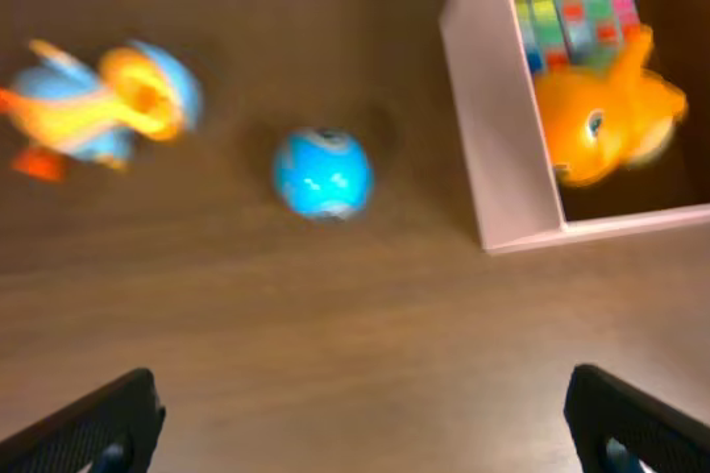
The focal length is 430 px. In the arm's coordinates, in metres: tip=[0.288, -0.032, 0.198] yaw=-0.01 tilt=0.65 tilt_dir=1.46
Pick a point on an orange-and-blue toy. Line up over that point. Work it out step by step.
Orange-and-blue toy: at (78, 110)
Spot straight below the gripper: (343, 343)
Gap right in the image ≈ -0.165 m
Gap up in the image ≈ 0.141 m
Image right, in the arm's axes = (cos(yaw), sin(yaw)) = (cos(-0.01), sin(-0.01)) = (1.000, -0.010)
Image up, in the arm's axes = (-sin(yaw), cos(yaw)) = (0.010, 1.000)
Move = gap right × image right + gap up × image up = -0.165 × (1.000, -0.010) + 0.141 × (0.010, 1.000) = (-0.164, 0.143) m
Goal = tip + move = (0.288, -0.032) + (-0.164, 0.143) = (0.124, 0.111) m
Distance to move = √((-0.164)² + 0.143²) = 0.218 m
Lined up before moving (within 0.02 m)? 0.218 ≥ 0.02, so no
